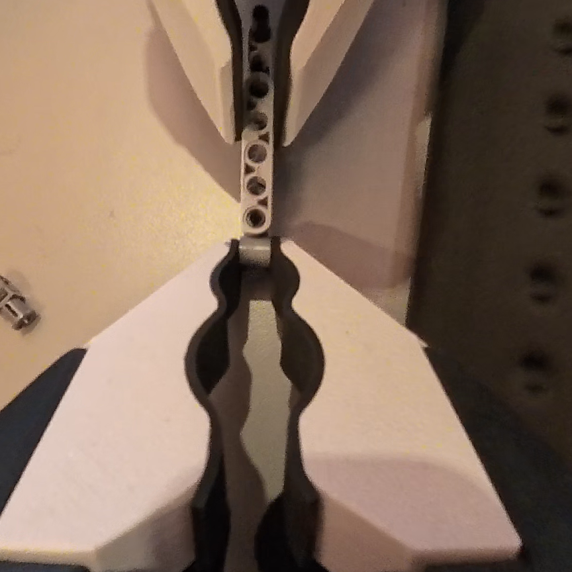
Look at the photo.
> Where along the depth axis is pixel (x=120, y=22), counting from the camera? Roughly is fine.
16 cm
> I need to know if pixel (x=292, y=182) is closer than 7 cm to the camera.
no
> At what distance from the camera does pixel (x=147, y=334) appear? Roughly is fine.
10 cm
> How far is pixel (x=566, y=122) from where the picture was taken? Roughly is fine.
14 cm
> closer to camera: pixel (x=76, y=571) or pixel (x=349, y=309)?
pixel (x=76, y=571)
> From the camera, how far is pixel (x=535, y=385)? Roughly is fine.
13 cm
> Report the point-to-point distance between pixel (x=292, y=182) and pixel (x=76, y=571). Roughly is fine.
12 cm
